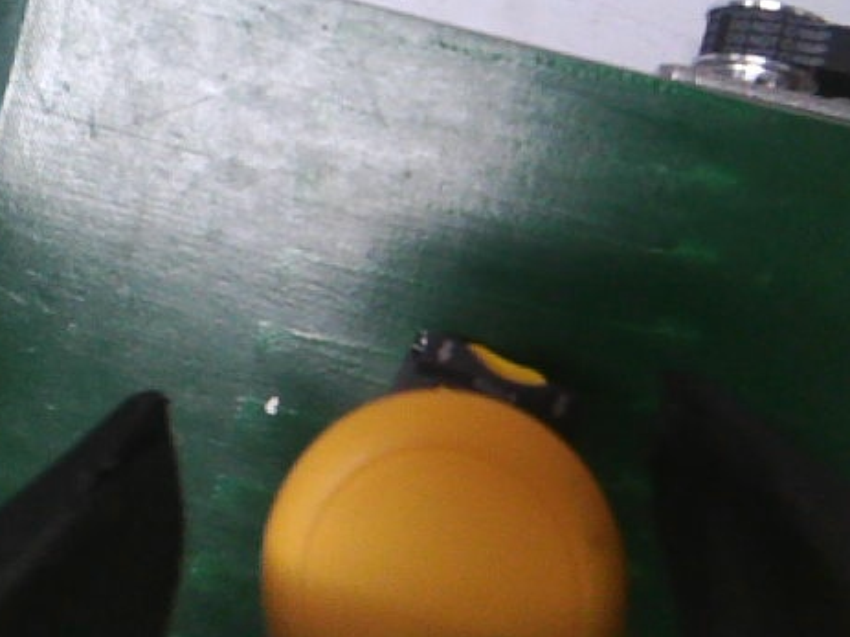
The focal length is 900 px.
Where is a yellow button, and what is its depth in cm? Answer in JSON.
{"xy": [443, 535], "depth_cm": 9.6}
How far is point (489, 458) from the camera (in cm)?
10.1
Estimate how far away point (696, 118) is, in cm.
16.9
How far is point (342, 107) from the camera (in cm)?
17.4
